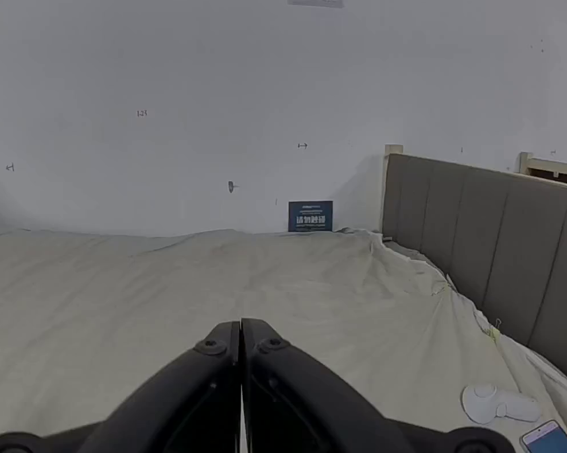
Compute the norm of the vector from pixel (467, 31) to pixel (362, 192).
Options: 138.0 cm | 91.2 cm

91.2 cm

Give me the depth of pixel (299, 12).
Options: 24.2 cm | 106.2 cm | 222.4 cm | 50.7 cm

106.2 cm

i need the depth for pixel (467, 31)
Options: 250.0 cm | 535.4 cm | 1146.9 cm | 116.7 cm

116.7 cm

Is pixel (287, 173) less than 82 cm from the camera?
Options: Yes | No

No

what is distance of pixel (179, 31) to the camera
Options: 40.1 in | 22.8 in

40.1 in

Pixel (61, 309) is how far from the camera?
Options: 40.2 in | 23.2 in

23.2 in

